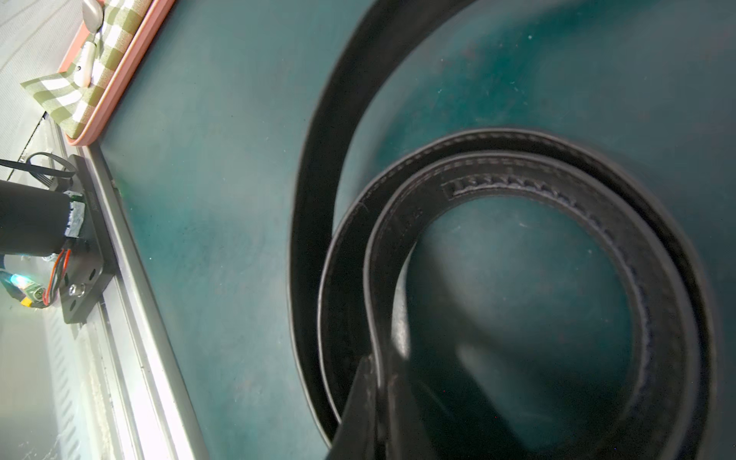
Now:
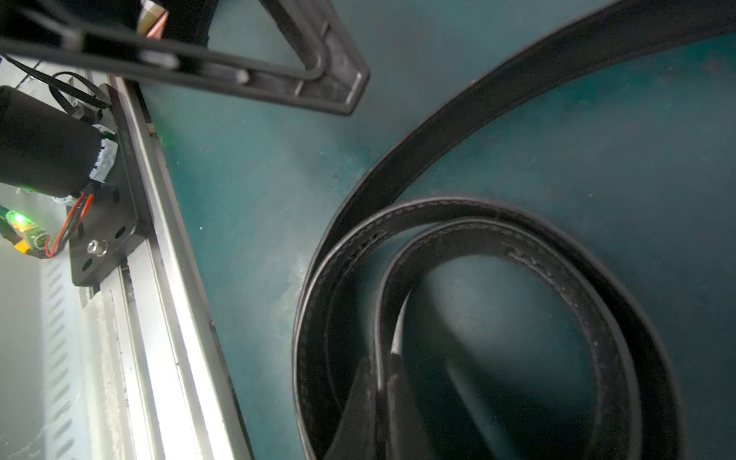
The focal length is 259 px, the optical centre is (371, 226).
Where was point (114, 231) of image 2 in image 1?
[88, 274]
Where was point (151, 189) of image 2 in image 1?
[113, 234]
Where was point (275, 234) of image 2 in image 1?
[202, 253]
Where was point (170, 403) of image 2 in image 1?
[139, 399]
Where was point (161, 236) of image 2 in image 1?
[124, 270]
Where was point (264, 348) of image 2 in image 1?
[200, 343]
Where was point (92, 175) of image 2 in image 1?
[67, 233]
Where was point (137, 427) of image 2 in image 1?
[119, 422]
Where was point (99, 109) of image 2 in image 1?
[70, 178]
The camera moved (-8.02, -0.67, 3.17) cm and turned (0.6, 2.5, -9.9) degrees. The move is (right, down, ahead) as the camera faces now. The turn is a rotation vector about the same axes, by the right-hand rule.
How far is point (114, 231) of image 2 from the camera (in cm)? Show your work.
In image 1: (88, 274)
Lens distortion: small
With the camera's turn undone = (88, 274) rotated by (-0.6, -2.5, 9.9) degrees = (57, 226)
Disparity in x = 57 - 114 = -57 px
Pixels from centre = 57 - 371 = -314 px
Depth = (focal length × move right - pixels from centre × move ahead) / disparity = (259 × (-8.02) - (-314) × 3.17) / (-57) = (-2077.18 - (-995.38)) / (-57) = -1081.8 / (-57) = 19.0 cm
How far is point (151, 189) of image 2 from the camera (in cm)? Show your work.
In image 1: (113, 234)
Lens distortion: small
With the camera's turn undone = (113, 234) rotated by (-0.6, -2.5, 9.9) degrees = (92, 190)
Disparity in x = 92 - 151 = -59 px
Pixels from centre = 92 - 371 = -279 px
Depth = (focal length × move right - pixels from centre × move ahead) / disparity = (259 × (-8.02) - (-279) × 3.17) / (-59) = (-2077.18 - (-884.43)) / (-59) = -1192.75 / (-59) = 20.2 cm
